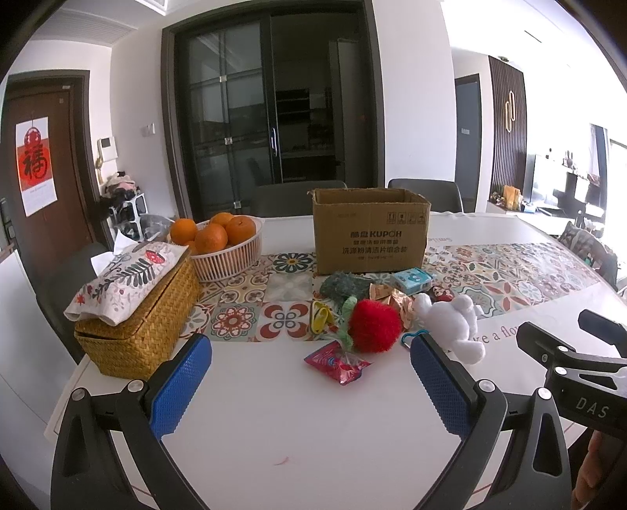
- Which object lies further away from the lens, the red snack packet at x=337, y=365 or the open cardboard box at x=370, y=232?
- The open cardboard box
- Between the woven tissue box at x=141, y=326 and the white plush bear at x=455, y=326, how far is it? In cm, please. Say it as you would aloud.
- Forty-three centimetres
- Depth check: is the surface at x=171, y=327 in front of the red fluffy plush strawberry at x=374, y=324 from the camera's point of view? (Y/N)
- N
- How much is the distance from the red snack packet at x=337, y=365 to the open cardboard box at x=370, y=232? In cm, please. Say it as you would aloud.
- Twenty-seven centimetres
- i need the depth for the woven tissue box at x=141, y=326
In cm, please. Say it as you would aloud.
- Twenty-six centimetres
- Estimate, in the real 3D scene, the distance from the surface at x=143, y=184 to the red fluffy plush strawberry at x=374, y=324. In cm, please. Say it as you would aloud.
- Two hundred four centimetres
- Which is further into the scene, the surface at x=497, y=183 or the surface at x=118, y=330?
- The surface at x=497, y=183
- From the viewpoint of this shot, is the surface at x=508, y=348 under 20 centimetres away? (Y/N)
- N
